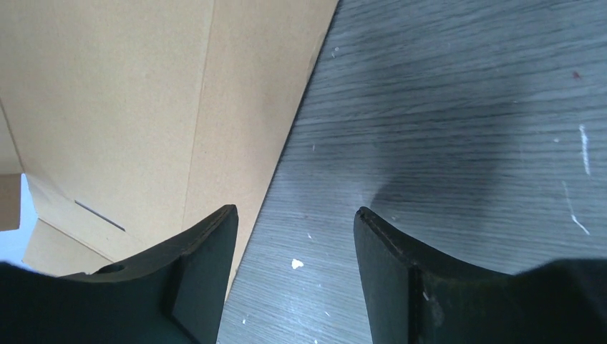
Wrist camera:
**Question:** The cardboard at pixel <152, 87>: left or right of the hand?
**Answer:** Left

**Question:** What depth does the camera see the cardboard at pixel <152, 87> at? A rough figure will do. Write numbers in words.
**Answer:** Twenty-one centimetres

